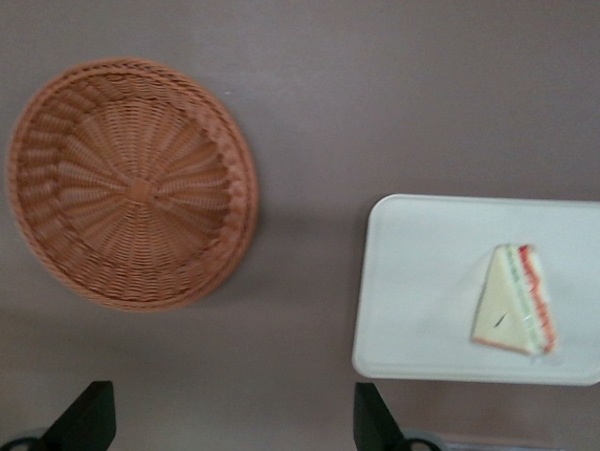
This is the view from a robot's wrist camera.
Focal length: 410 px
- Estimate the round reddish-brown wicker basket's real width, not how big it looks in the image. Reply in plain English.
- The round reddish-brown wicker basket has a width of 0.289m.
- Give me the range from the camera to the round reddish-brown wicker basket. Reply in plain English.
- As far as I can tell, the round reddish-brown wicker basket is 0.506m from the camera.
